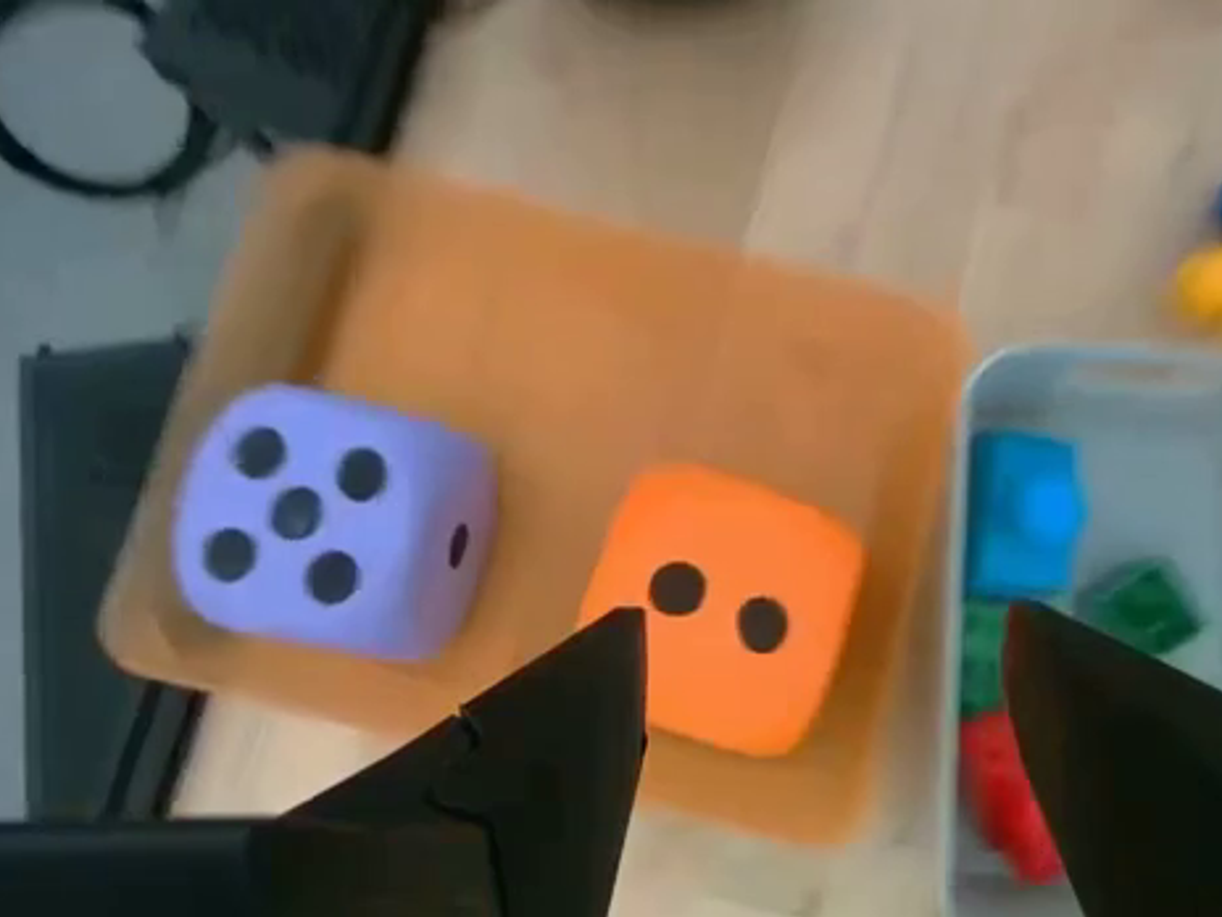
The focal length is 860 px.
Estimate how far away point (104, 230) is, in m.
0.353
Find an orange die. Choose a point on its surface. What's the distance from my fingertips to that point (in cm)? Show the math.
Where the fingertips would meet: at (820, 632), depth ≈ 11.0 cm
Orange die: at (715, 612), depth ≈ 25.7 cm
Ahead = object depth − fingertip depth = 25.7 − 11.0 = 14.7 cm
Right of the fingertips ≈ -1.8 cm
Down from the fingertips ≈ 2.0 cm
Total distance = √(ahead² + right² + down²) = √(14.7² + (-1.8)² + 2.0²) = 14.9 cm
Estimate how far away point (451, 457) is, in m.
0.273
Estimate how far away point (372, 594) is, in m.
0.258
